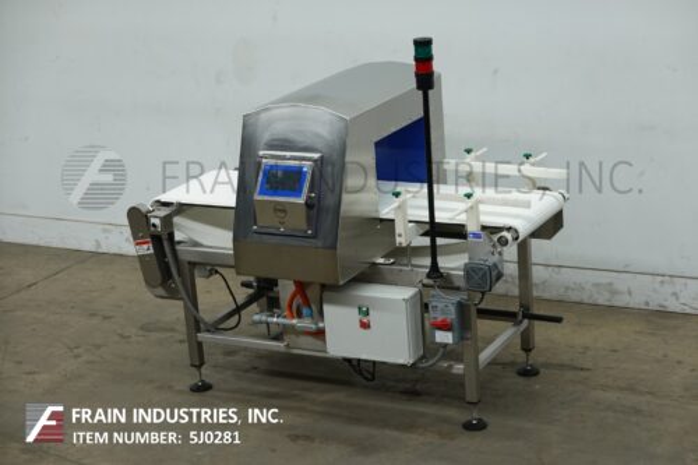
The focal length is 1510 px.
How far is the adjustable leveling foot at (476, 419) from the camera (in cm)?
602.6
